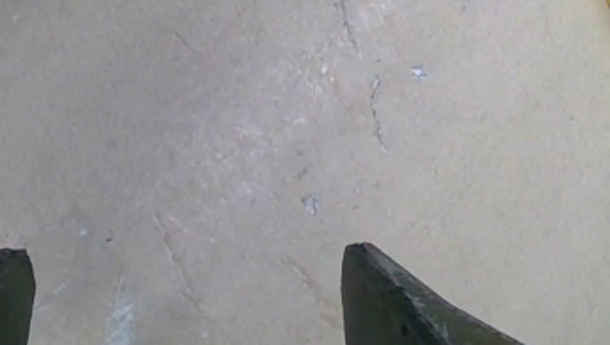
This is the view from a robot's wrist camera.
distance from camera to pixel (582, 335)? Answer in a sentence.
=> I'd say 39.9 cm.
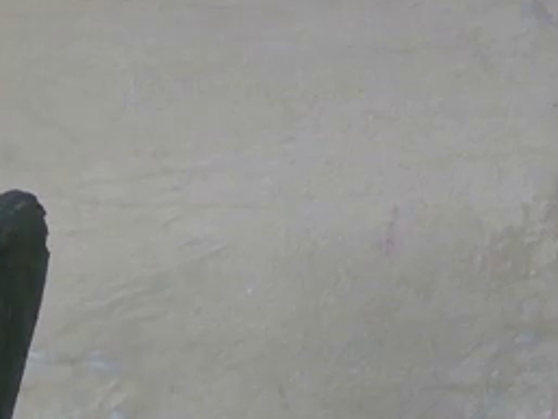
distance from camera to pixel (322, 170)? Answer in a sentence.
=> I'd say 28.8 cm.
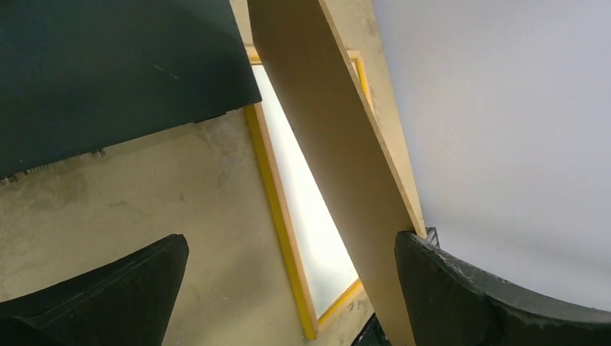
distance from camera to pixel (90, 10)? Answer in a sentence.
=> I'd say 30.0 cm.
